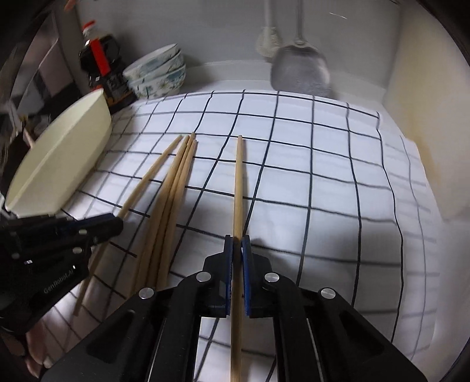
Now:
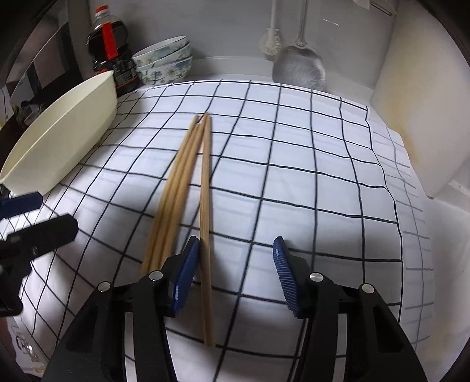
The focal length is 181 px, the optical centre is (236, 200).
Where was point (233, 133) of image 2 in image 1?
[221, 158]
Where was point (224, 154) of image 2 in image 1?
[208, 186]
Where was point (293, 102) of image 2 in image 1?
[291, 113]
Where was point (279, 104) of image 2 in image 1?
[275, 117]
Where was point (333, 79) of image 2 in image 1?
[340, 79]
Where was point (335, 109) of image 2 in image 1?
[340, 118]
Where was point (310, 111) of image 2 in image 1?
[311, 123]
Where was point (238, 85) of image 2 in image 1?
[231, 96]
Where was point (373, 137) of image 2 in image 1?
[384, 150]
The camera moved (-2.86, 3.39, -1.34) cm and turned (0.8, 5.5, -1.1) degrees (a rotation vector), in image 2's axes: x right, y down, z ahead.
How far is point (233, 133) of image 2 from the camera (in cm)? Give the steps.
Same point in image 1: (221, 158)
Lens distortion: small
Without the rotation = (221, 158) rotated by (-0.8, -5.5, 1.1) degrees = (204, 160)
Disparity in x = 204 - 233 = -29 px
Pixels from centre = 204 - 236 = -32 px
Depth = (focal length × move right - pixels from centre × move ahead) / disparity = (181 × (-2.86) - (-32) × (-1.34)) / (-29) = (-517.66 - 42.88) / (-29) = -560.54 / (-29) = 19.3 cm
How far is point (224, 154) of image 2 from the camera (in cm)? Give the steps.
Same point in image 1: (208, 186)
Lens distortion: small
Without the rotation = (208, 186) rotated by (-0.8, -5.5, 1.1) degrees = (190, 188)
Disparity in x = 190 - 224 = -34 px
Pixels from centre = 190 - 236 = -46 px
Depth = (focal length × move right - pixels from centre × move ahead) / disparity = (181 × (-2.86) - (-46) × (-1.34)) / (-34) = (-517.66 - 61.64) / (-34) = -579.3 / (-34) = 17.0 cm
